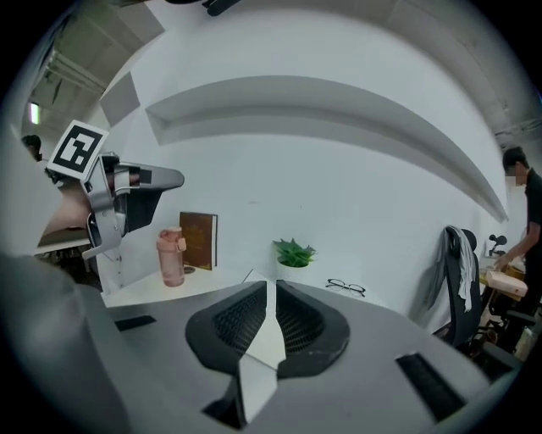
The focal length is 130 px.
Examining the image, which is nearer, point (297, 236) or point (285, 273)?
point (285, 273)

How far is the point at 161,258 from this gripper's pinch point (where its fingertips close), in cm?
37.0

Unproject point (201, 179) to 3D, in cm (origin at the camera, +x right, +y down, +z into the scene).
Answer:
(-29.5, -15.9, 48.8)

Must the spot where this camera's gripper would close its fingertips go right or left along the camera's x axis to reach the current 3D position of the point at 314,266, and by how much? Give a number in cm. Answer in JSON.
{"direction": "right", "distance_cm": 17.1}

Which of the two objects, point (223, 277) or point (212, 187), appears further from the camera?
point (212, 187)

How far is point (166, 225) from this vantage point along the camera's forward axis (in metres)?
0.51

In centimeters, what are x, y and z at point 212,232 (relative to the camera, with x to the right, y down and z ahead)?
(-22.3, 5.8, 44.9)

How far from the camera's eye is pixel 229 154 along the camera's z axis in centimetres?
47.4

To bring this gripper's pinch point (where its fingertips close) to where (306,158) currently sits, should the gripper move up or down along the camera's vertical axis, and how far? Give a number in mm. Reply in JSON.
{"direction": "up", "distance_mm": 276}

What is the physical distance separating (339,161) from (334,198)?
15.0 centimetres

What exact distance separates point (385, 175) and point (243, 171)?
0.59 metres

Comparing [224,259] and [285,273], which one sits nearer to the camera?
[285,273]

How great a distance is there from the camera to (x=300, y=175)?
455 mm

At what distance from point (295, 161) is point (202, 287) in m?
0.54

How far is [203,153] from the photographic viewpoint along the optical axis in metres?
0.48

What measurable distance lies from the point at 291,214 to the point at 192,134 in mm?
585

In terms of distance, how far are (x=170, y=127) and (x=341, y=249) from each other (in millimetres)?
1011

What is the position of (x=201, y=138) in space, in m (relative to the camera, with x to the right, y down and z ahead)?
(-0.315, -0.353, 0.481)

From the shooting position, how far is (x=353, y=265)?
44.8cm

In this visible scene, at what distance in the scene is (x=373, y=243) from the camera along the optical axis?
1.438 ft

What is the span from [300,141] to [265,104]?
0.23m

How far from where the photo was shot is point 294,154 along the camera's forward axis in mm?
454

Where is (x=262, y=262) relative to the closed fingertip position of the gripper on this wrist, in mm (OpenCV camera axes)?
(-32, 123, 374)

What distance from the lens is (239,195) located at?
1.568 feet

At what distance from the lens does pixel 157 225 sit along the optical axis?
1.698 ft
